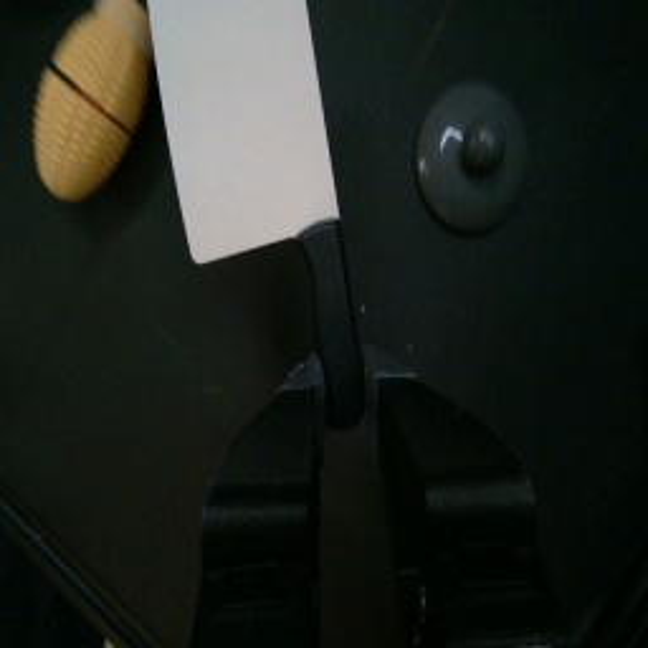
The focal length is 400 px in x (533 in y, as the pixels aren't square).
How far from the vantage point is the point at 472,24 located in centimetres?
20.6

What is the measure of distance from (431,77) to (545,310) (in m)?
0.109

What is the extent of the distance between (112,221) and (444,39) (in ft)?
0.640

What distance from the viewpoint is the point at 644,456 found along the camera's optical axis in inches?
8.01

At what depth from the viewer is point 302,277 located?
21.4 cm

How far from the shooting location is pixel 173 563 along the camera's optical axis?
22.2 cm

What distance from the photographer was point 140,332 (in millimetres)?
221

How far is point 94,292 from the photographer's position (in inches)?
8.78

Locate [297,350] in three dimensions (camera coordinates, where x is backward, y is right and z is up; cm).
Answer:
(-21.5, -1.4, -1.0)

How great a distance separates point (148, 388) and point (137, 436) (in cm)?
2.1

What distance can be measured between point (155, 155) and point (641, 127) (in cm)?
25.7

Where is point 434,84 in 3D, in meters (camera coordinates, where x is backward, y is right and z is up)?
(-0.208, 0.058, 0.095)

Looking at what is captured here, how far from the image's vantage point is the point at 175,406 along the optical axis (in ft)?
0.723

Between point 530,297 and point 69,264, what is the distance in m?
0.253

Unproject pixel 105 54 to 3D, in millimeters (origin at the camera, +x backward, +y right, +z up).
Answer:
(-191, -106, 98)

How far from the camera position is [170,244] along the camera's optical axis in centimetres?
21.9

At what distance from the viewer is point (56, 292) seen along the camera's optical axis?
0.738 ft

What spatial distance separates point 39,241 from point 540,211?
0.277 meters
